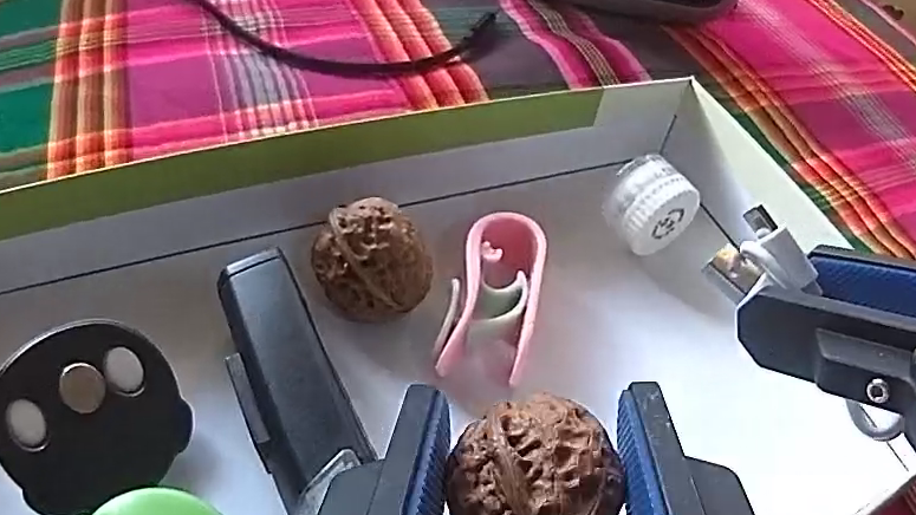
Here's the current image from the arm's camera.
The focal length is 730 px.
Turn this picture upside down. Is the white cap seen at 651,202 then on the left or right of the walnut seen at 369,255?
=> left
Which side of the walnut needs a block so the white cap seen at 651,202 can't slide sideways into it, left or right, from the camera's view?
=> right
